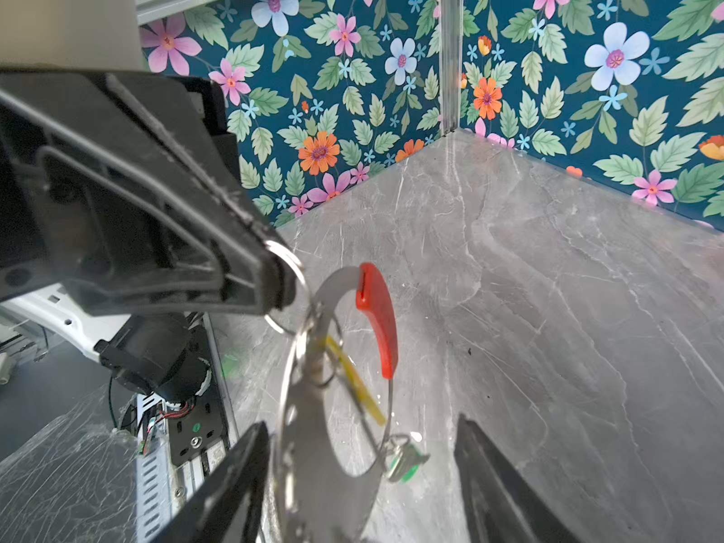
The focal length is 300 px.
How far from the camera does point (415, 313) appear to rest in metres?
0.459

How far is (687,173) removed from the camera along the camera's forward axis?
1.520 ft

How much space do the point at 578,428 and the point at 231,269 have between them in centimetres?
39.9

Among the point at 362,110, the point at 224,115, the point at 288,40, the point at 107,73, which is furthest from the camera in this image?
the point at 362,110

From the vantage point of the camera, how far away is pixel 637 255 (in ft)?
1.464

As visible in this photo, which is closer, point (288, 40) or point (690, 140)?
point (690, 140)

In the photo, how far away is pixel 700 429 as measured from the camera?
1.010 ft

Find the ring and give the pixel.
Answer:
(377, 320)

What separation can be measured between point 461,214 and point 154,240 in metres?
0.551

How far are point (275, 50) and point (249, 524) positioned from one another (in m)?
0.667

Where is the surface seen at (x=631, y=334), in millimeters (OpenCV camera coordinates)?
(331, 73, 378)

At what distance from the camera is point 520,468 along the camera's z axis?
319 millimetres

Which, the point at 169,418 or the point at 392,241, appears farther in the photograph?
the point at 392,241

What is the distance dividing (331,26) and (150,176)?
670 mm

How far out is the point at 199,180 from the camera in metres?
0.072

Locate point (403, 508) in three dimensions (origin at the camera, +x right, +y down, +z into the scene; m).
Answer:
(0.042, 0.226, 0.318)

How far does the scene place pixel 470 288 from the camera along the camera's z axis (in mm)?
469

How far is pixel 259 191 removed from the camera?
684 millimetres
